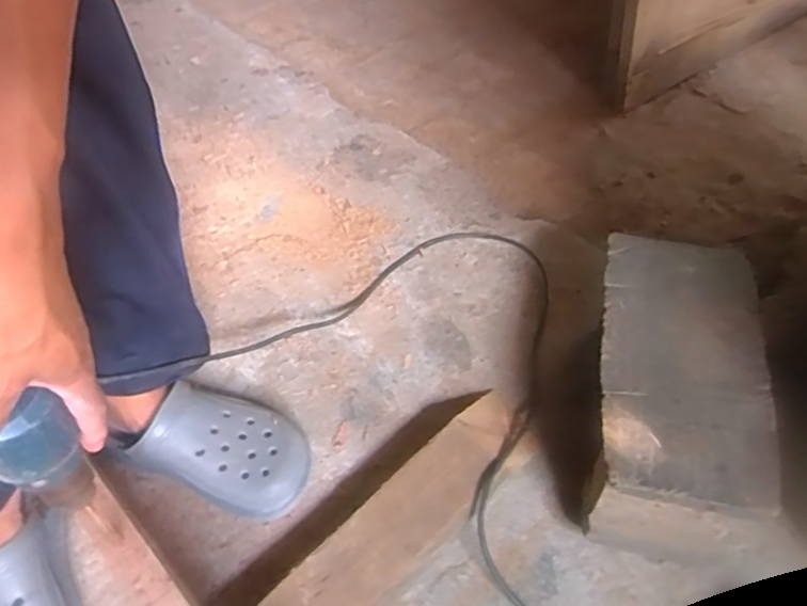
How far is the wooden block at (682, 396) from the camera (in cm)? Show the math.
Opposite edges: (704, 246), (677, 559)
True size ≈ 35.2 cm
Size in pixels = √((704 − 677)² + (559 − 246)²) = 314 px
Focal length ≈ 630 px
Depth = focal length × true size ÷ size in pixels = 630 × 35.2 ÷ 314 = 70.6 cm
